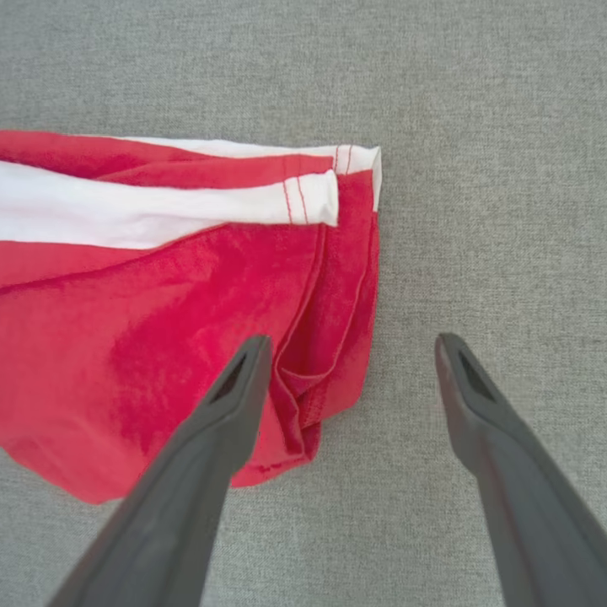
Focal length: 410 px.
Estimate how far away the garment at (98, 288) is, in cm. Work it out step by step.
True size ≈ 13.5 cm
Edges: (89, 501), (105, 138)
Apparent size = √((105 - 89)² + (501 - 138)²) = 363 px
Distance from the camera = focal length × true size / apparent size = 410 × 13.5 / 363 = 15.2 cm
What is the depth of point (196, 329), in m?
0.145
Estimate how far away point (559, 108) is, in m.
0.167
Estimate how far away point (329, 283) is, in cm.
15.1
